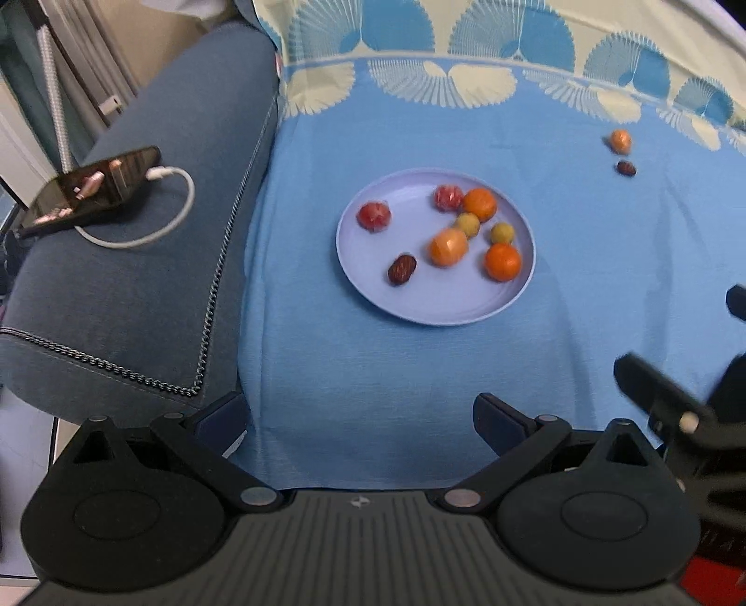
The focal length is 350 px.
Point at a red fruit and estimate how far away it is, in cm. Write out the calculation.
Position in the image: (374, 217)
Endpoints: (357, 216), (390, 216)
Size in the image = 390 - 357 = 33 px
Actual size ≈ 3.5 cm
Depth = focal length · actual size / size in the image = 350 · 3.5 / 33 = 37.1 cm
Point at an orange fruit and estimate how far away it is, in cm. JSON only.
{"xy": [503, 261], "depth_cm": 30.4}
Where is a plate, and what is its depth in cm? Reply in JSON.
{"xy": [454, 295], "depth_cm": 31.7}
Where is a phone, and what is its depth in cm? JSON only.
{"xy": [81, 196], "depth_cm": 20.8}
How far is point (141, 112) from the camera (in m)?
0.295
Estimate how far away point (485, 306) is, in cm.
30.7
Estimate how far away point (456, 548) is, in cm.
4.6
